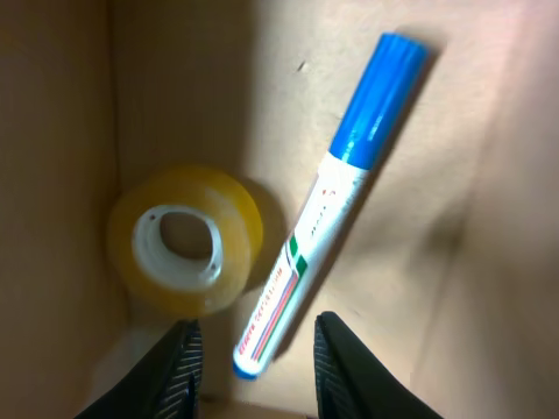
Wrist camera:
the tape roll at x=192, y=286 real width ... 5.7 cm
